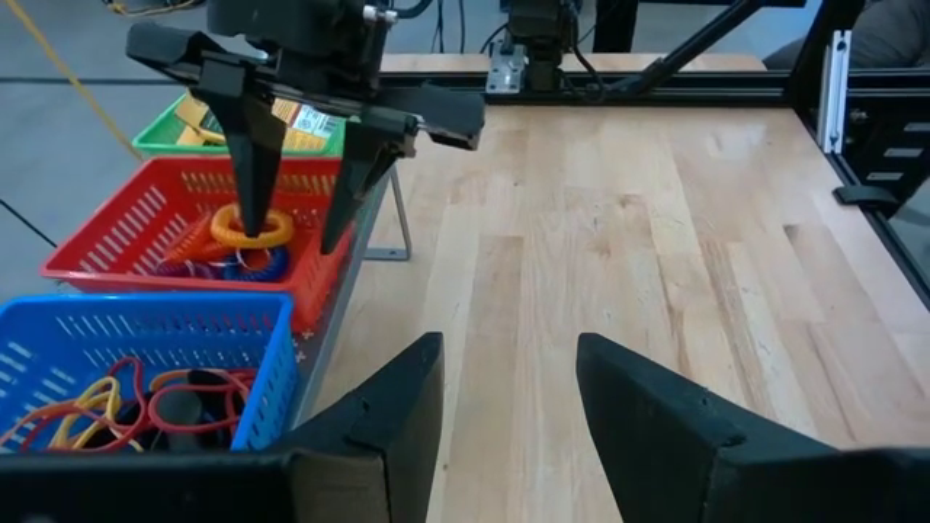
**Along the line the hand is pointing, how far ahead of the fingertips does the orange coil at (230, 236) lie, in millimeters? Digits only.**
199

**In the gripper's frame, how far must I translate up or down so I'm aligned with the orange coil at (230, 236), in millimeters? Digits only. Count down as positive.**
31

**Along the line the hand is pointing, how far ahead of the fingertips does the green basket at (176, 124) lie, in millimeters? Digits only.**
265

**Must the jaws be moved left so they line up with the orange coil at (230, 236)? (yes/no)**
yes

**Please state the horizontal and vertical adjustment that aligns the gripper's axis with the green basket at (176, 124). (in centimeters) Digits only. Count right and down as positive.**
[-22.9, -3.6]

